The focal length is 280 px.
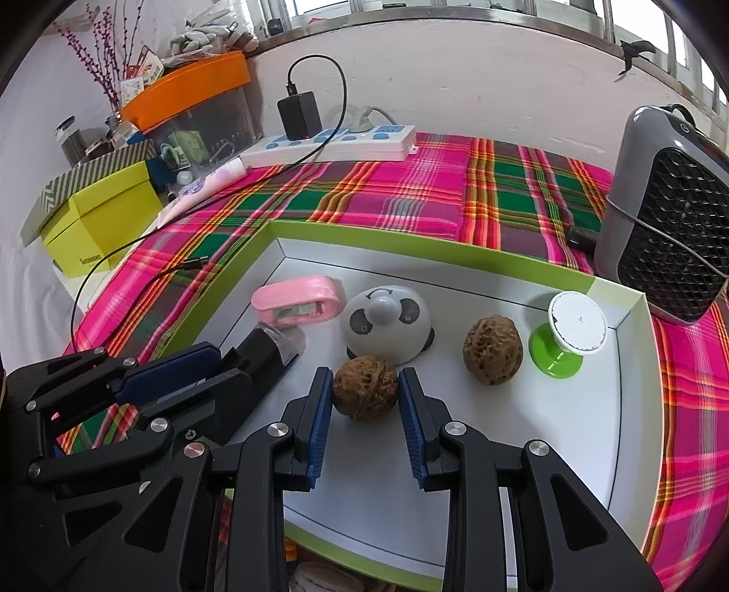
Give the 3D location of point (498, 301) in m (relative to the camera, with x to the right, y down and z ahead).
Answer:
(0.077, -0.002, 0.146)

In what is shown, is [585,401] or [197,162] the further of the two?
[197,162]

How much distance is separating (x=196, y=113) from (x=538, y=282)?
20.62 inches

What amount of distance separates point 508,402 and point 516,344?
3.1 centimetres

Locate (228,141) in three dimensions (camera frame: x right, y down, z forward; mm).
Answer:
(-255, -312, 423)

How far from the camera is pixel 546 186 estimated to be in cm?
22.7

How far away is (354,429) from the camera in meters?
0.119

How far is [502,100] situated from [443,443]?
0.465 meters

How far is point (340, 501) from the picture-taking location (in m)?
0.098

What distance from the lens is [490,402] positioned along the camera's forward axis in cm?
11.5

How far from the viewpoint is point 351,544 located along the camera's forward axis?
85mm

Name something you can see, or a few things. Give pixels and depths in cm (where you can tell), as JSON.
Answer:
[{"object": "brown walnut", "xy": [364, 387], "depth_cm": 10.6}, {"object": "grey heater", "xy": [670, 218]}, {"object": "panda-faced dome", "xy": [387, 326], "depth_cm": 12.9}, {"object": "clear cap", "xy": [287, 344]}, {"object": "black charger", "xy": [300, 116], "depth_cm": 29.8}, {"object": "pink clip", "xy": [299, 300], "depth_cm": 14.3}]

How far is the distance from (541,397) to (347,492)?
100mm

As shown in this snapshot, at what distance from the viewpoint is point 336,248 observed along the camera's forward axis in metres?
0.171

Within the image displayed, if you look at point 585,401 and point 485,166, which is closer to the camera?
point 585,401

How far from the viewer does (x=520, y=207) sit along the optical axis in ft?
0.680

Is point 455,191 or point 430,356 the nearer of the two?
point 430,356

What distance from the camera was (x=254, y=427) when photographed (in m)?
0.125
